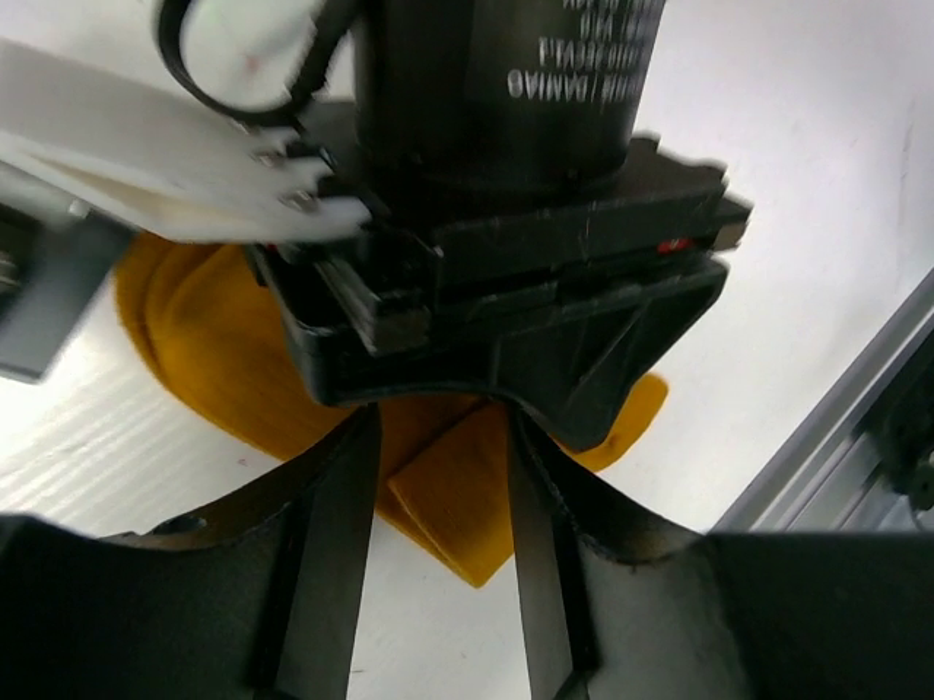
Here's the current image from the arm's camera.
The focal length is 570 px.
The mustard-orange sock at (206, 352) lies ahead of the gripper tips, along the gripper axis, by 21 mm.
